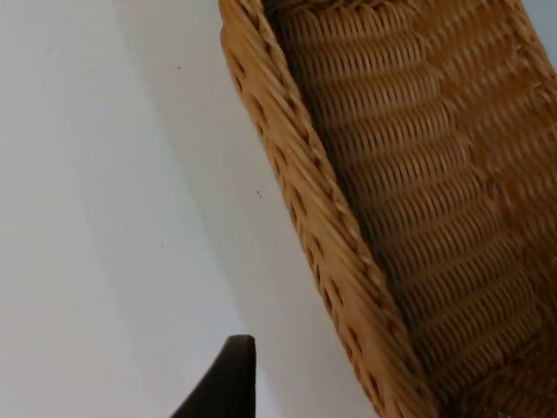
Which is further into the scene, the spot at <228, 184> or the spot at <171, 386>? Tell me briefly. The spot at <228, 184> is deeper.
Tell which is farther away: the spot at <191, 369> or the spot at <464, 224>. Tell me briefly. The spot at <464, 224> is farther.
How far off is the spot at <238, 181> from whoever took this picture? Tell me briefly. Close to 28.6 cm.
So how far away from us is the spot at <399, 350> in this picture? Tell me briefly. Around 21.4 cm.
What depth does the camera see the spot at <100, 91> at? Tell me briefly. 26.7 cm, roughly.
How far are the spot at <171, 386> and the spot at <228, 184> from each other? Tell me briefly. I'd say 10.5 cm.
